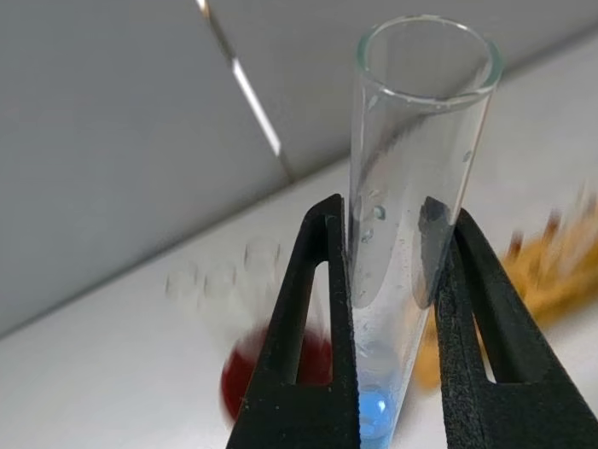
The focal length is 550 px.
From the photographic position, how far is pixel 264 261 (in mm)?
496

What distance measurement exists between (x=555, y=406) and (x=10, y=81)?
0.355 metres

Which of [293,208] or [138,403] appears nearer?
[138,403]

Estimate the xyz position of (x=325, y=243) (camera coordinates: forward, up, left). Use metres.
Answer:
(0.118, -0.004, -0.006)

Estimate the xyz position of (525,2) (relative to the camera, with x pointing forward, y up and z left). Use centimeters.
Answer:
(45.2, 18.7, -19.2)

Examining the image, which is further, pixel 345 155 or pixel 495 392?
pixel 345 155

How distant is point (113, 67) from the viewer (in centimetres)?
36.0

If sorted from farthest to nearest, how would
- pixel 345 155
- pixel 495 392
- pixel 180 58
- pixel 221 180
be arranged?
pixel 345 155
pixel 221 180
pixel 180 58
pixel 495 392

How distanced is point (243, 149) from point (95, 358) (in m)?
0.227

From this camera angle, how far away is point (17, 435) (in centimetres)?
48.5

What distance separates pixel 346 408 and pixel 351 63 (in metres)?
0.394

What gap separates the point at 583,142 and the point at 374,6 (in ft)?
0.734

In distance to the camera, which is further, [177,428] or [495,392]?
[177,428]

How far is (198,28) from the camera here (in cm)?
36.1

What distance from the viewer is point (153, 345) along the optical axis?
0.491m

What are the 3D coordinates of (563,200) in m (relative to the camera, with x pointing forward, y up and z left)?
(0.446, 0.020, -0.222)

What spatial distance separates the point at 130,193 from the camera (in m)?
0.458

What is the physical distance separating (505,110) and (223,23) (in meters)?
0.278

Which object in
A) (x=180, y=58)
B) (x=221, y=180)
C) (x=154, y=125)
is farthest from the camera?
(x=221, y=180)

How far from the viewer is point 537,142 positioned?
47.7 cm

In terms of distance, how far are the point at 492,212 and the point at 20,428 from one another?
44.5cm

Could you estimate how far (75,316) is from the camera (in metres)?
0.525

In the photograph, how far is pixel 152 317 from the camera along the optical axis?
504 mm
